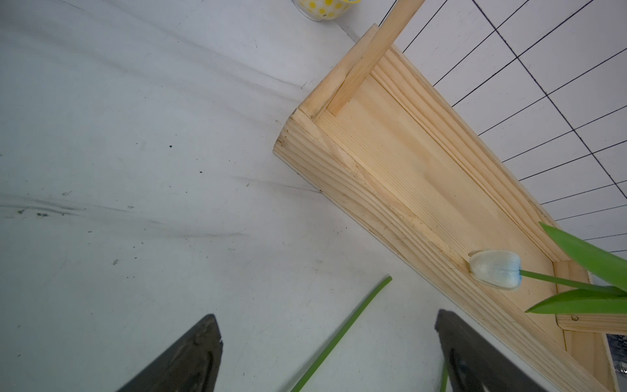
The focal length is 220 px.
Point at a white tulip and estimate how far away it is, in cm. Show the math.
Location: (495, 266)
Endpoints: (494, 287), (496, 250)
Size in pixels = sqrt((496 - 494)**2 + (287 - 250)**2) = 37 px
Real size ~ 3.2 cm
Depth = focal length * real size / size in pixels = 220 * 3.2 / 37 = 19.0 cm
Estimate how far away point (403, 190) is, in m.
0.29
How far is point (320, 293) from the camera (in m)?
0.20
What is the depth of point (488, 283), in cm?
21.2
